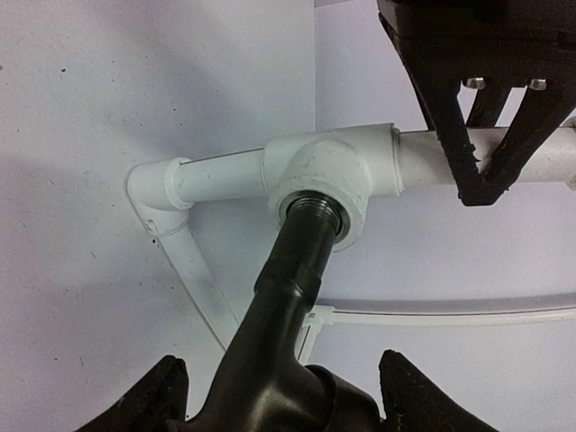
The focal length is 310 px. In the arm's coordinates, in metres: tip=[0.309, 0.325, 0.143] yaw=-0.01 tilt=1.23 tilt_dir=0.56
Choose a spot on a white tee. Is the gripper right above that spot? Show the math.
White tee: at (328, 175)
Where the gripper would land: (64, 308)
Gap right in the picture ≈ 0.021 m
Gap up in the picture ≈ 0.067 m
Picture right, in the arm's axes = (cos(yaw), sin(yaw)) = (cos(-0.01), sin(-0.01)) = (1.000, -0.010)
Picture up, in the arm's axes = (-sin(yaw), cos(yaw)) = (0.010, 1.000)
Move = gap right × picture right + gap up × picture up = 0.021 × (1.000, -0.010) + 0.067 × (0.010, 1.000) = (0.022, 0.067) m
Goal = tip + move = (0.309, 0.325) + (0.022, 0.067) = (0.331, 0.392) m
Length of the move = √(0.022² + 0.067²) = 0.071 m
Lined up (within 0.02 m)? 0.071 ≥ 0.02, so no
